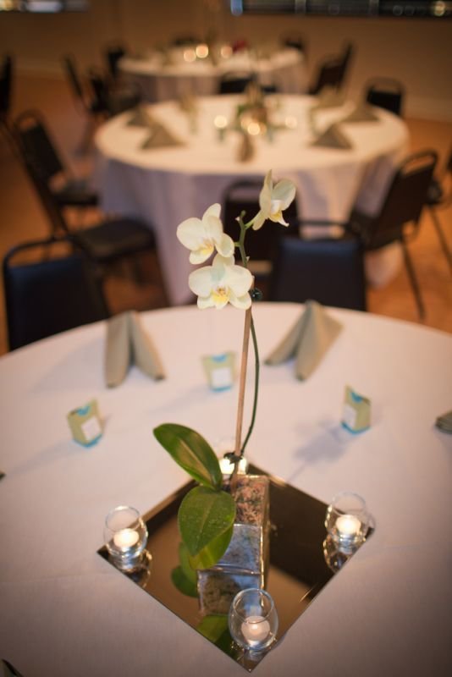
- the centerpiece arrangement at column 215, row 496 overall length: 53.0 cm
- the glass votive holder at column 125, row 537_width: 5.4 cm
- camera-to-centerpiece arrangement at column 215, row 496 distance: 106.8 cm
